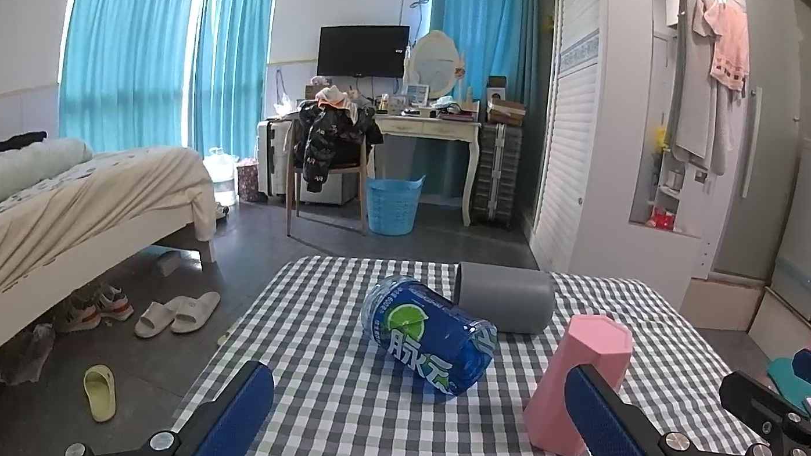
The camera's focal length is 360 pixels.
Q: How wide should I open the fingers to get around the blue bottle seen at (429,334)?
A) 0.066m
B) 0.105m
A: A
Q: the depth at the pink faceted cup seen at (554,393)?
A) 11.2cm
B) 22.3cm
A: B
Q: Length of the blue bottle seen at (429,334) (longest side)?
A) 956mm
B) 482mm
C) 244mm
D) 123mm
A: D
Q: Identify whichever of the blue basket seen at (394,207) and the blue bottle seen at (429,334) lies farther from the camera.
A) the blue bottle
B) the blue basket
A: B
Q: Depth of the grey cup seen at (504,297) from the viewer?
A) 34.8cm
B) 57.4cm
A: A
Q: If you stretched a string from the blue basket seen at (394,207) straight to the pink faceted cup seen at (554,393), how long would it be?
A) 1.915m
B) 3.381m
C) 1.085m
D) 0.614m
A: A
